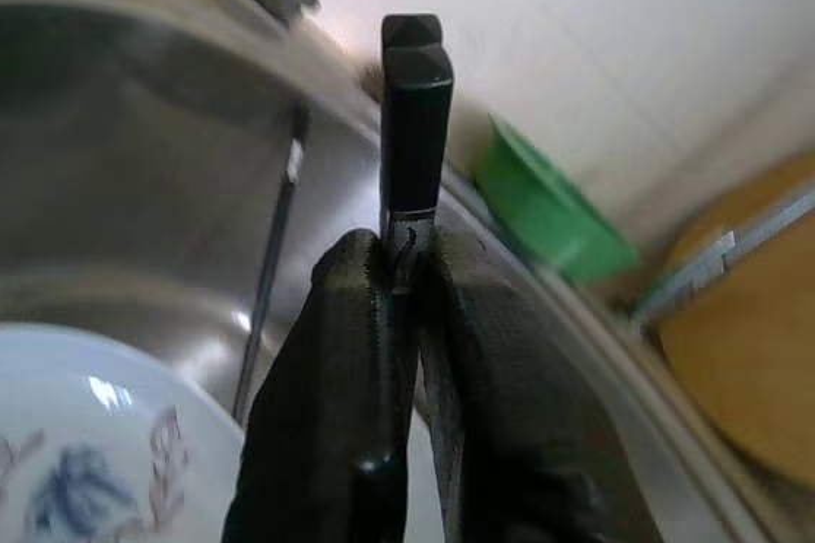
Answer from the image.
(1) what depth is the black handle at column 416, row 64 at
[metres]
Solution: The depth is 0.081 metres.
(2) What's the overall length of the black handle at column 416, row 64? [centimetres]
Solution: Maybe 3.0 centimetres.
